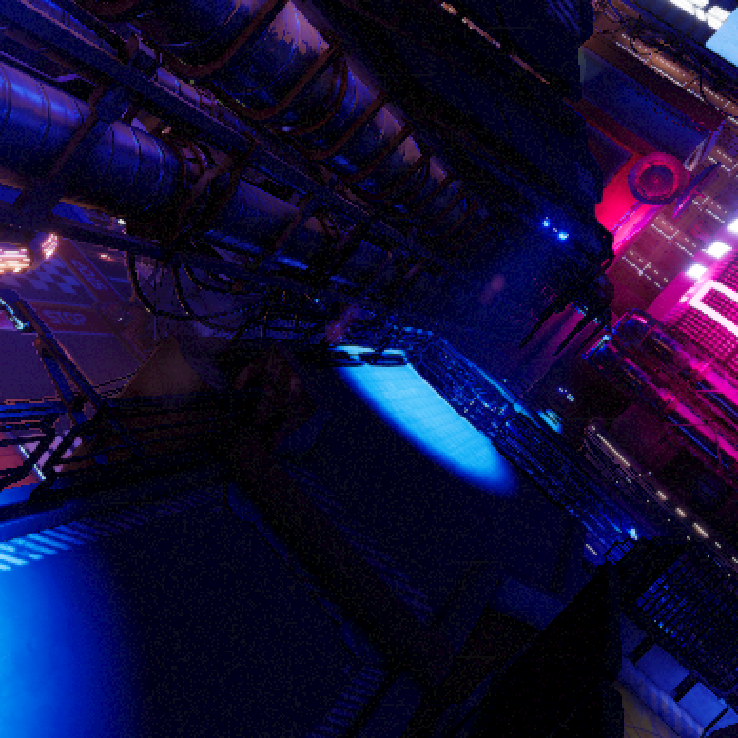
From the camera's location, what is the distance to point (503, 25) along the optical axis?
16.9 ft

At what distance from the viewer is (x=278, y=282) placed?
13101 mm

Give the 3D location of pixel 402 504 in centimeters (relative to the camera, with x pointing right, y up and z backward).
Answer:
(60, -213, -1012)

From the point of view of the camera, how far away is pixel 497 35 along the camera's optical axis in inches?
211

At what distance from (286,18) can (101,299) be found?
115 feet

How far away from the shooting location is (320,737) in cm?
638

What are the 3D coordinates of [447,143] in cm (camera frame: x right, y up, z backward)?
(180, 505, -1295)

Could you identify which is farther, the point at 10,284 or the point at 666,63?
the point at 666,63

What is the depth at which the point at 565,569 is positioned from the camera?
12626 mm

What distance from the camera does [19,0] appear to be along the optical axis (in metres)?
5.77

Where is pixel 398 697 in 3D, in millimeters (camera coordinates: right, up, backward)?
(391, -3643, -7313)

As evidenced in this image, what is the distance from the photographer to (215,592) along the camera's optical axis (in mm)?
6963

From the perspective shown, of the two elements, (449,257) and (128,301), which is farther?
(128,301)

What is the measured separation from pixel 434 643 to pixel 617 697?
13.0 feet

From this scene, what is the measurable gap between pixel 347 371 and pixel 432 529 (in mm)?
4625

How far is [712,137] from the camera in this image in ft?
145

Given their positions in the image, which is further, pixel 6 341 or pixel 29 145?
pixel 6 341

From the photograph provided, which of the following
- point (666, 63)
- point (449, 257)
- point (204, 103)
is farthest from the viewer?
point (666, 63)

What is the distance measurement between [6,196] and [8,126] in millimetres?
4896

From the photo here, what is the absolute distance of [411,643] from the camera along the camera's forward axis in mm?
7820

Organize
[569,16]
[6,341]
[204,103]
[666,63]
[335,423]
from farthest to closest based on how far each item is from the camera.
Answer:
[666,63] > [6,341] > [335,423] > [204,103] > [569,16]

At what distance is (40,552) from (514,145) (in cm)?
830

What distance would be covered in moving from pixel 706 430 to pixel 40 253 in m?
33.3
